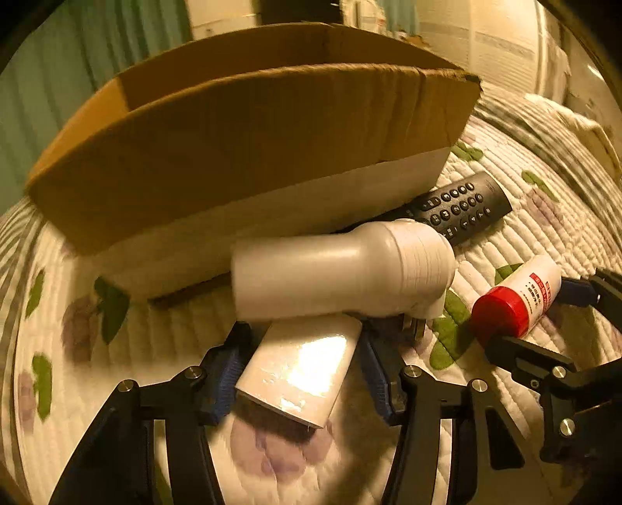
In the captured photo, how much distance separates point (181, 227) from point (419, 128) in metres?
0.109

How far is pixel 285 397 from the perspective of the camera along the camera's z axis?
7.7 centimetres

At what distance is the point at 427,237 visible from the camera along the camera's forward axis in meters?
0.085

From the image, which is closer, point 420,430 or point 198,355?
point 420,430

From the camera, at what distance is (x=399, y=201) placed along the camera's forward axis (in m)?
0.131

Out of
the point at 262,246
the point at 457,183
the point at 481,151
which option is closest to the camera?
the point at 262,246

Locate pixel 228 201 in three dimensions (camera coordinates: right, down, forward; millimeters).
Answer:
(-26, -23, 79)

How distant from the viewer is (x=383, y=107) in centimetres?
7.0

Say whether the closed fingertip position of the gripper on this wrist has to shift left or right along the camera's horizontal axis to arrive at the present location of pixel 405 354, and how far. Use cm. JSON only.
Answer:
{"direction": "right", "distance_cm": 5.0}

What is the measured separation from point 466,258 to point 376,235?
9.3 centimetres

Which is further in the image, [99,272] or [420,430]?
[99,272]

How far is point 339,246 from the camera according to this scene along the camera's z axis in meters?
0.078

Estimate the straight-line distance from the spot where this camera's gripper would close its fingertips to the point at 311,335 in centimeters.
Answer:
3.9

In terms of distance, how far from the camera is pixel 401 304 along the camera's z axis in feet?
0.281

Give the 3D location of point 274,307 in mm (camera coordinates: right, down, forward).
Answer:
(-9, 14, 77)

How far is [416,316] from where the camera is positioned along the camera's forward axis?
95 mm

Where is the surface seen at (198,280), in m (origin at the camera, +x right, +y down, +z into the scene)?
(-0.052, 0.007, 0.115)

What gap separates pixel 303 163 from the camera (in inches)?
3.12

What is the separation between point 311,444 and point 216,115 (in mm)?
128

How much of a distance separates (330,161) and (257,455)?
126 millimetres

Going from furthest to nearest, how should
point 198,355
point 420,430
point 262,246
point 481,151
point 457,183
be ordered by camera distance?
1. point 481,151
2. point 457,183
3. point 198,355
4. point 262,246
5. point 420,430

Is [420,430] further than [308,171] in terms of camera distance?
No

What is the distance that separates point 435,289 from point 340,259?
1.74 inches

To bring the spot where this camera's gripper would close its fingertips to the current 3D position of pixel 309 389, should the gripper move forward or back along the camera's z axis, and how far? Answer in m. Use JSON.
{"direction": "back", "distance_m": 0.051}

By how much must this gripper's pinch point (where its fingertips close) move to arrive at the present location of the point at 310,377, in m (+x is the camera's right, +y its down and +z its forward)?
(0.004, 0.007, -0.048)

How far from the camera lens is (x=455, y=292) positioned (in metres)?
0.118

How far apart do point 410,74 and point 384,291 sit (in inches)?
3.28
